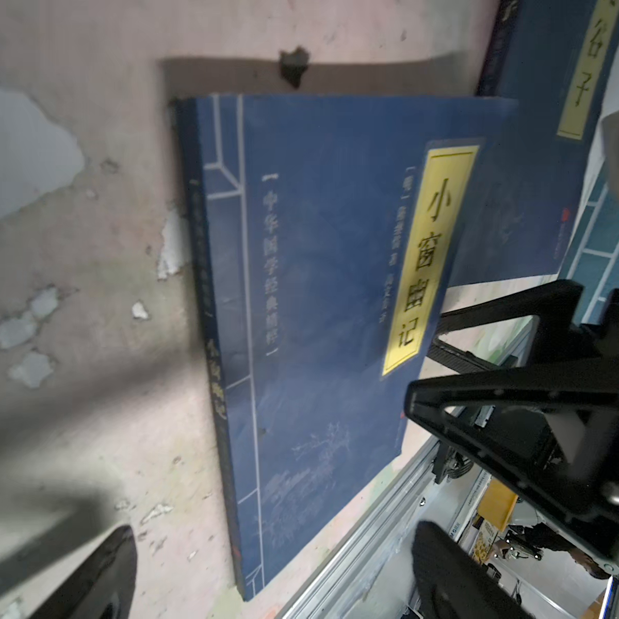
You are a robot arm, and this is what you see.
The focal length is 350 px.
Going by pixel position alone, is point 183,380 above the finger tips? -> yes
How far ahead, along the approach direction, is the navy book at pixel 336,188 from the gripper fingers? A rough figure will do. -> 0.04 m
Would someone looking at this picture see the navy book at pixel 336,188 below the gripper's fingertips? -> no
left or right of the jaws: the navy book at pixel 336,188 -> right
